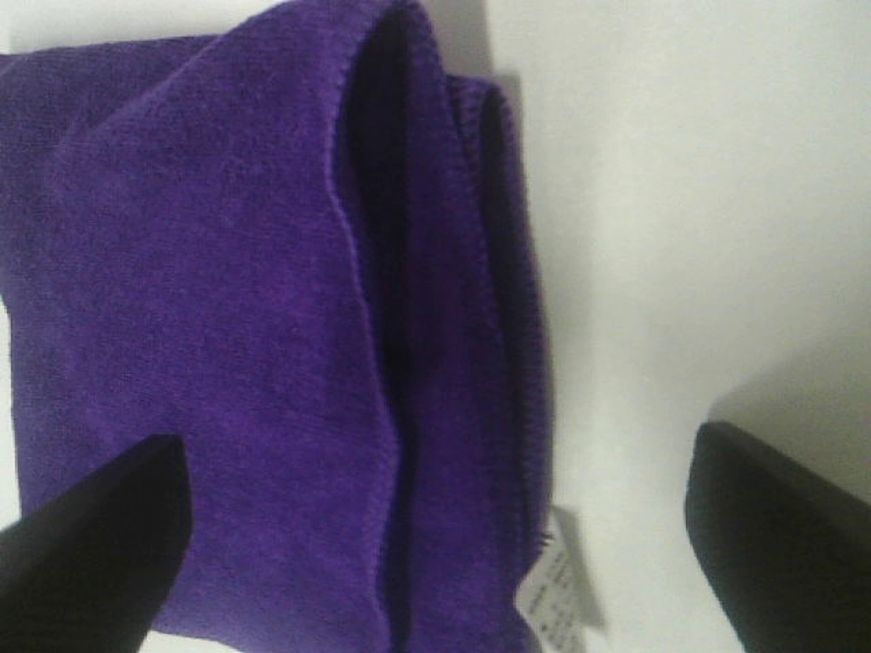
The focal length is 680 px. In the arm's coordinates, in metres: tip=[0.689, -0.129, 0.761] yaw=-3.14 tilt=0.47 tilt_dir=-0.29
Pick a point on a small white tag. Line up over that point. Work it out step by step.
Small white tag: pixel (558, 591)
Going straight down, the gripper lands at: (475, 439)
Error right in the picture ≈ 0.018 m
Error up in the picture ≈ -0.032 m
Picture right, in the arm's axes = (cos(yaw), sin(yaw)) = (cos(-3.14), sin(-3.14)) = (-1.000, -0.002)
Picture up, in the arm's axes = (-sin(yaw), cos(yaw)) = (0.002, -1.000)
Move = error right * picture right + error up * picture up = 0.018 * (-1.000, -0.002) + (-0.032) * (0.002, -1.000) = (-0.018, 0.032) m
New position = tip + move = (0.689, -0.129) + (-0.018, 0.032) = (0.671, -0.097) m
Length of the move = sqrt((-0.018)^2 + 0.032^2) = 0.037 m
Lined up already (within 0.02 m)? 0.037 >= 0.02, so no
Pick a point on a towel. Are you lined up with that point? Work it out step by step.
Towel: pixel (230, 312)
Going straight down, the gripper lands at: (475, 439)
Error right in the picture ≈ -0.065 m
Error up in the picture ≈ 0.018 m
Picture right, in the arm's axes = (cos(yaw), sin(yaw)) = (cos(-3.14), sin(-3.14)) = (-1.000, -0.002)
Picture up, in the arm's axes = (-sin(yaw), cos(yaw)) = (0.002, -1.000)
Move = error right * picture right + error up * picture up = -0.065 * (-1.000, -0.002) + 0.018 * (0.002, -1.000) = (0.065, -0.018) m
New position = tip + move = (0.689, -0.129) + (0.065, -0.018) = (0.754, -0.147) m
Length of the move = sqrt(0.065^2 + (-0.018)^2) = 0.067 m
Lined up (within 0.02 m)? 0.067 >= 0.02, so no
